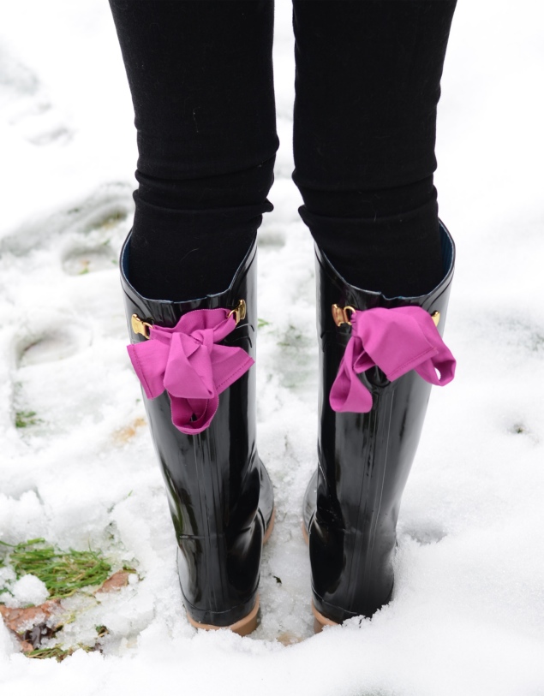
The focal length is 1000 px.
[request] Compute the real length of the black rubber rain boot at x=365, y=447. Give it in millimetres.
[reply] 367
